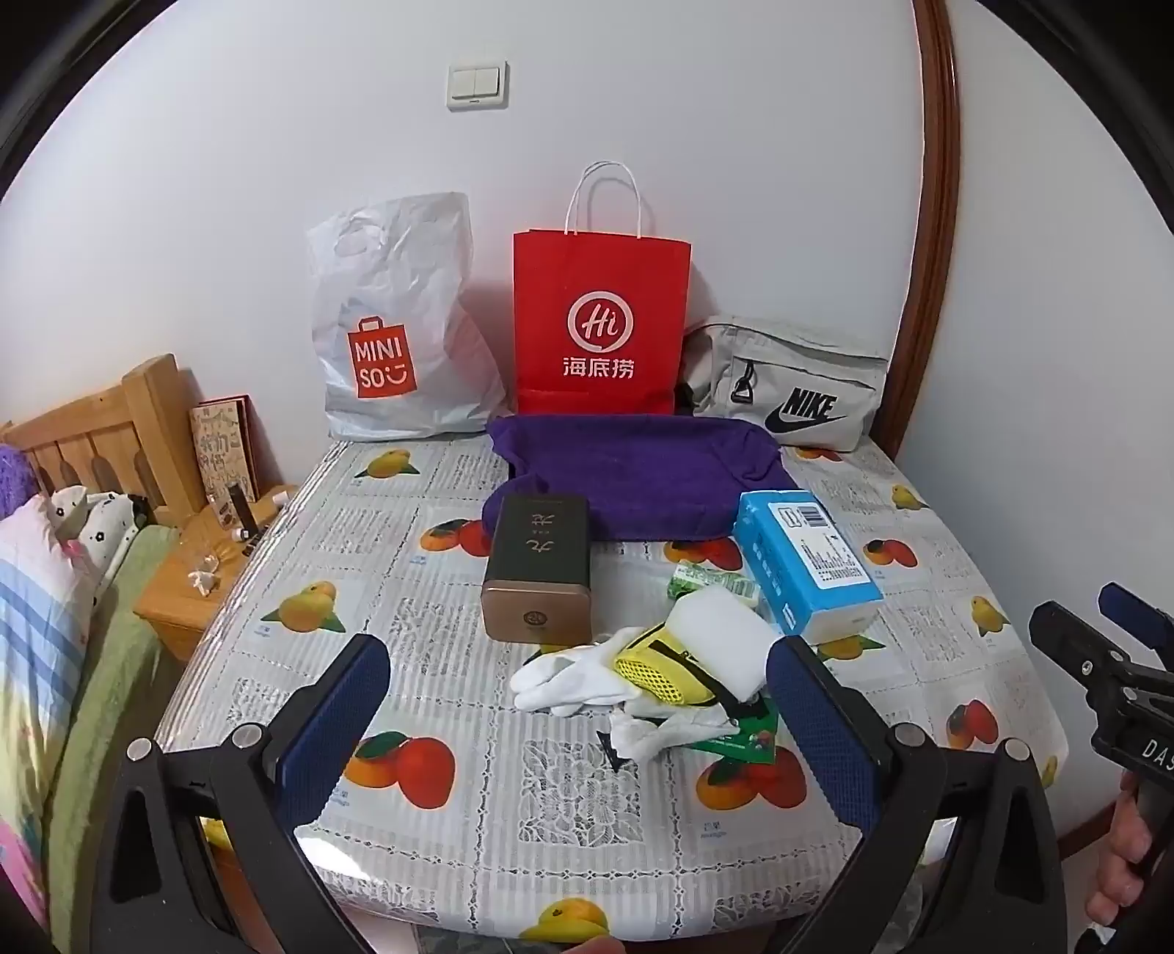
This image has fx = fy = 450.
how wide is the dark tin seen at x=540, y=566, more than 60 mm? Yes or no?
Yes

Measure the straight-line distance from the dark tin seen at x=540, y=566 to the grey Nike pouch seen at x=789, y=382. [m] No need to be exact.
0.48 m

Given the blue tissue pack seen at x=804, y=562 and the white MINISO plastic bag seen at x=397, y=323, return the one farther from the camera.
The white MINISO plastic bag

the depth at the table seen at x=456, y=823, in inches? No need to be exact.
9 in

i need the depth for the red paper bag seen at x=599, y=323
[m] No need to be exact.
0.56 m

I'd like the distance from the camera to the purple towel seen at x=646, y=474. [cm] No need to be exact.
55 cm

